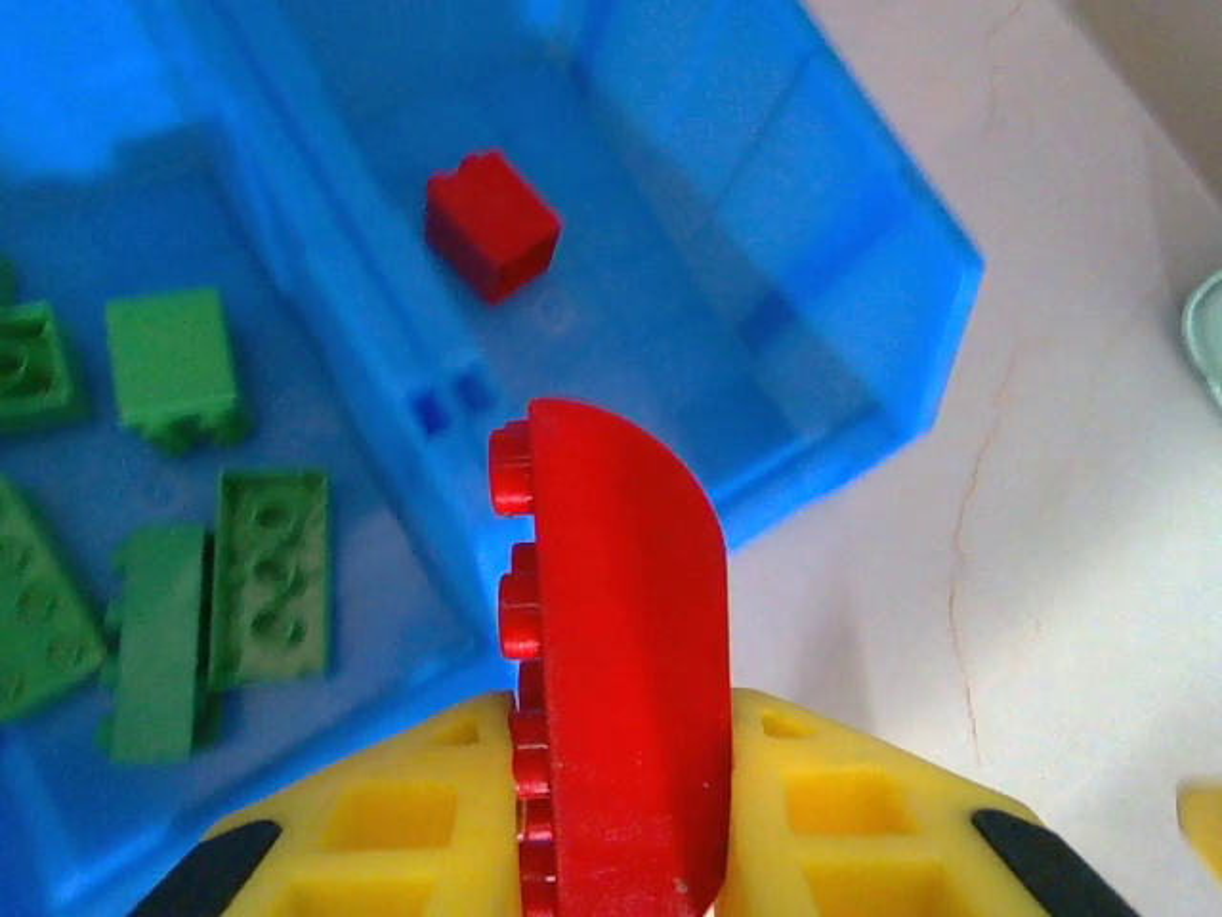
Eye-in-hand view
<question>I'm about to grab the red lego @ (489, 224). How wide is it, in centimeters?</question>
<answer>About 4.8 cm, judging by the image.</answer>
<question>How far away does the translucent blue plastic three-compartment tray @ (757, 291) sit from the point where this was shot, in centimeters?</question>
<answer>Estimated at 28.7 cm.</answer>
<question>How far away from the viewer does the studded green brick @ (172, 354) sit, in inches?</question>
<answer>Approximately 8.8 in.</answer>
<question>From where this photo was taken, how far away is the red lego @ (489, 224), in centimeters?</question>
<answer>It's about 26.4 cm away.</answer>
